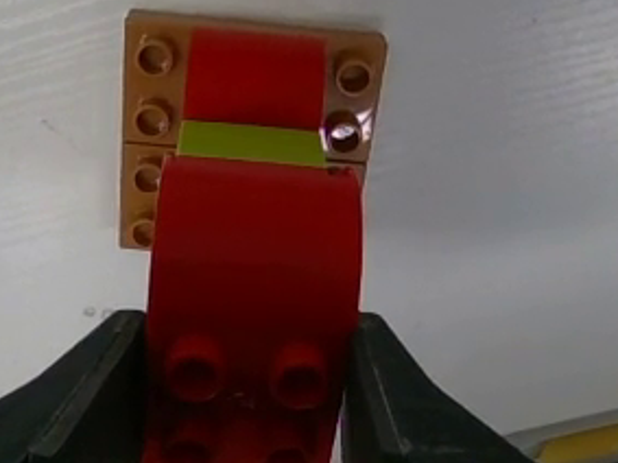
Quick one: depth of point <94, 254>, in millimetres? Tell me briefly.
Point <94, 254> sits 241 millimetres from the camera.
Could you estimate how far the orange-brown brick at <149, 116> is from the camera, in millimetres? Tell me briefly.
The orange-brown brick at <149, 116> sits 210 millimetres from the camera.
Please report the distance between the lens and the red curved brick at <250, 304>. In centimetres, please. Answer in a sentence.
From where the picture was taken, the red curved brick at <250, 304> is about 13.1 centimetres away.
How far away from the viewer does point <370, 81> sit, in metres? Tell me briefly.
The distance between the lens and point <370, 81> is 0.211 metres.
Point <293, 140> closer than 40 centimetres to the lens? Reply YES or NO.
YES
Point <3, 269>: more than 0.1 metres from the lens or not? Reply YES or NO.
YES
